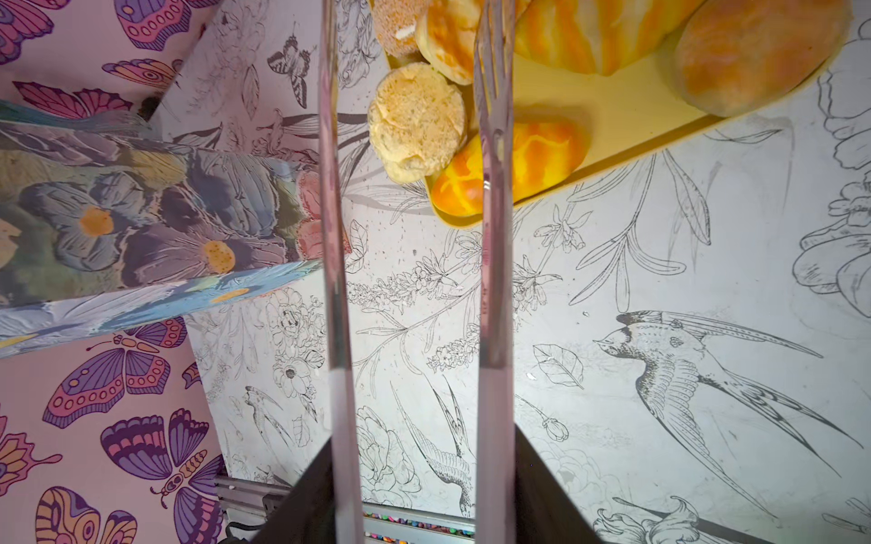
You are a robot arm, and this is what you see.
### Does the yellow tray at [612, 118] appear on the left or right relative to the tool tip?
Right.

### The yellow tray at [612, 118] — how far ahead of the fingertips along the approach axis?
0.186m.

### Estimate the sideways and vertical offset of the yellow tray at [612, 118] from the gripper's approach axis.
Right: 0.134m, then up: 0.079m.

